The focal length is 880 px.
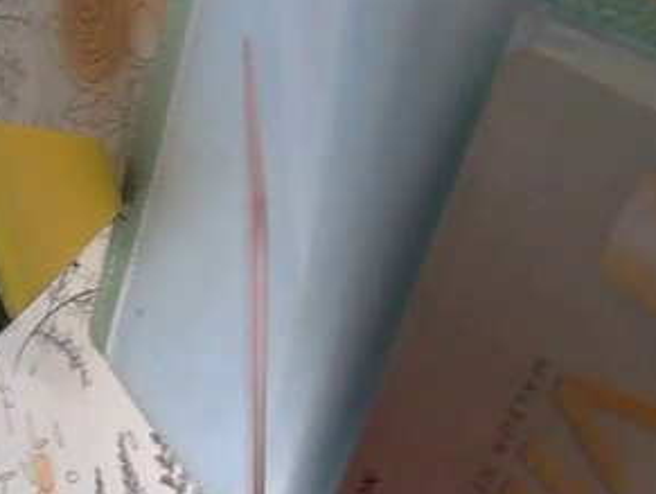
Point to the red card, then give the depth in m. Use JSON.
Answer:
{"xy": [258, 359], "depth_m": 0.138}

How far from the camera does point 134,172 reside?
180mm

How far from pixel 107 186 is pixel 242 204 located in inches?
1.45

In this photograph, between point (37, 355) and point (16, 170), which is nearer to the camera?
point (16, 170)

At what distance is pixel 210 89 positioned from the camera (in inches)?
5.95

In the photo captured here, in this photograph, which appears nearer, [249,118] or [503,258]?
[503,258]

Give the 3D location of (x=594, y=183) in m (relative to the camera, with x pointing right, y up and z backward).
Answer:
(0.025, 0.006, -0.085)

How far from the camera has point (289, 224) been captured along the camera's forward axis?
13.3 cm

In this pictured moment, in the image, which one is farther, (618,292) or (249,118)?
(249,118)

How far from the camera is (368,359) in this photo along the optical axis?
0.11 meters

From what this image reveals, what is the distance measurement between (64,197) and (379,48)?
67 mm

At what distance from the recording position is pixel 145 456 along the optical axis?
19.4 cm

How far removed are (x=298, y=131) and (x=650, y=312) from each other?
0.06 m

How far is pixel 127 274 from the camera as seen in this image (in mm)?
180

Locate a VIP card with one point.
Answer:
[645,450]

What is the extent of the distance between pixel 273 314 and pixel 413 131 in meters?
0.04

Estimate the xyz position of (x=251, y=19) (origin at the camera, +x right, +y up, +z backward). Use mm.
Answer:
(-12, 35, -141)

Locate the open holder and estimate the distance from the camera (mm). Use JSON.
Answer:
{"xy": [352, 156], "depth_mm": 122}

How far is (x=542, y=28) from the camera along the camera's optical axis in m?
0.10

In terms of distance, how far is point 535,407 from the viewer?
8.8 centimetres
